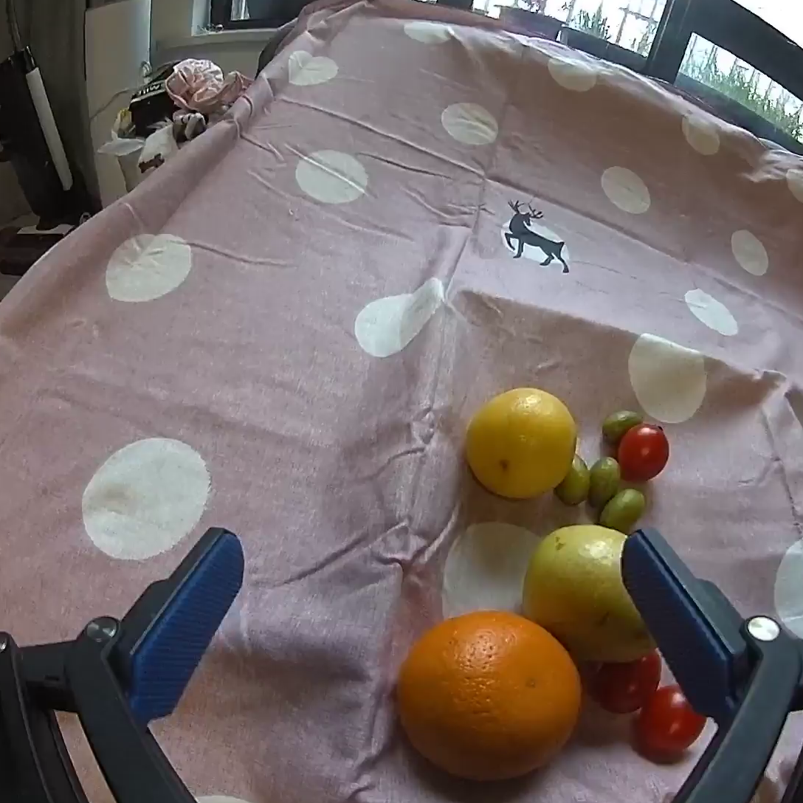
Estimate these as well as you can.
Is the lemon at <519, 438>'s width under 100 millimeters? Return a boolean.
true
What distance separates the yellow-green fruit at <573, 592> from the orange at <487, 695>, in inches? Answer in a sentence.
A straight line from the yellow-green fruit at <573, 592> to the orange at <487, 695> would be 2.0 inches long.
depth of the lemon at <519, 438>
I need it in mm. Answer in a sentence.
Looking through the camera, the lemon at <519, 438> is about 195 millimeters away.
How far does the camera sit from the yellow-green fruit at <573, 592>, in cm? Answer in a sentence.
The range from the camera to the yellow-green fruit at <573, 592> is 15.0 centimeters.
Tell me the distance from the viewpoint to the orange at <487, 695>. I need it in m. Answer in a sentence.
In this image, the depth of the orange at <487, 695> is roughly 0.117 meters.
